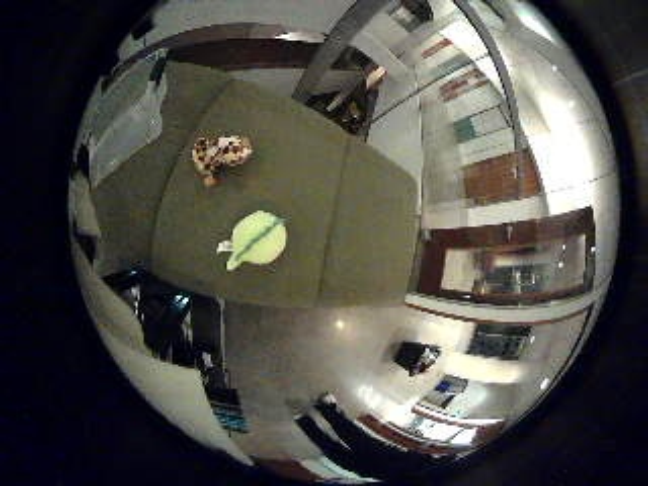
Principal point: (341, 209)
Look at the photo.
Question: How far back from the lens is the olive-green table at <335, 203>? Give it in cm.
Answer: 57.2 centimetres

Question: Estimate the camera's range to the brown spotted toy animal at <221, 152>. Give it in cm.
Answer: 30.4 centimetres

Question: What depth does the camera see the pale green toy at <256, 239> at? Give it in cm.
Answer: 30.2 centimetres

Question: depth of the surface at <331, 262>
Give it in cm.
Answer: 52.4 centimetres

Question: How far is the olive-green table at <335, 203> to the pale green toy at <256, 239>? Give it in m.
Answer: 0.326 metres

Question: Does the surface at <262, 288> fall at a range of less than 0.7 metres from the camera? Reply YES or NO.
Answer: YES

